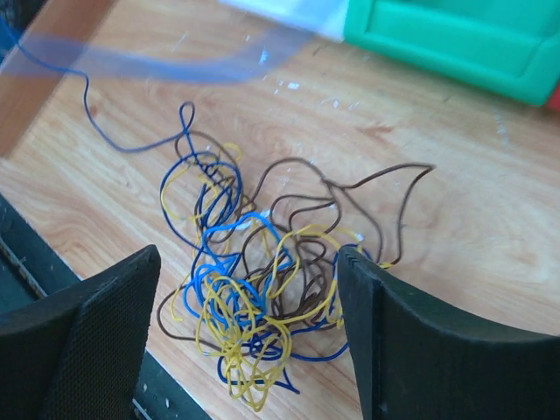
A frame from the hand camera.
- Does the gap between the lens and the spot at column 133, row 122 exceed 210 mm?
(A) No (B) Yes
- (B)
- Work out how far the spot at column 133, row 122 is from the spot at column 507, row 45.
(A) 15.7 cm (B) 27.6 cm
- (B)
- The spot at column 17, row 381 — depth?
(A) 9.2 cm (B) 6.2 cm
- (B)
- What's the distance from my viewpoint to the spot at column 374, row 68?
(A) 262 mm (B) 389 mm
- (A)
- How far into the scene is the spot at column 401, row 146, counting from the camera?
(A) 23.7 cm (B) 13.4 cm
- (A)
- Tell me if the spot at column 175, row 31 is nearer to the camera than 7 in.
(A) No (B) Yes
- (A)
